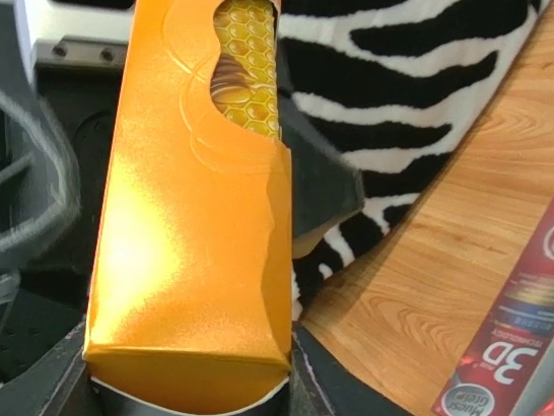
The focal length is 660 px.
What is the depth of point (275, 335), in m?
0.120
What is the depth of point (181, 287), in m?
0.124
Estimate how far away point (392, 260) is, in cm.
62.1
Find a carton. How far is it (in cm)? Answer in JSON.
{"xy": [194, 176], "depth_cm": 13.6}
